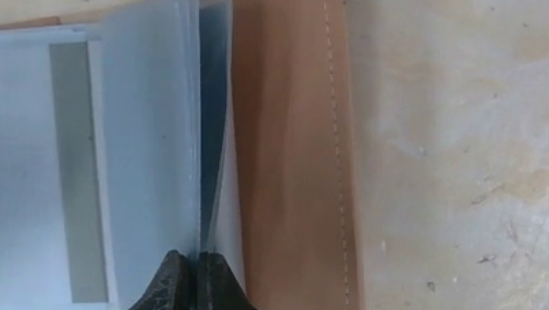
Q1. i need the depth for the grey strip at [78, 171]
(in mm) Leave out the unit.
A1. 191

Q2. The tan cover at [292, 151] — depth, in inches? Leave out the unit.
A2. 6.6

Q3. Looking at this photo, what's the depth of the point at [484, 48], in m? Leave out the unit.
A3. 0.171

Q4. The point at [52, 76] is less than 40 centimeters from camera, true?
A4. Yep

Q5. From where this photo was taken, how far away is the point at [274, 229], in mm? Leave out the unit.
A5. 171

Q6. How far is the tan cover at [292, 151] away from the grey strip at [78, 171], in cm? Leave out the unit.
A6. 7.4

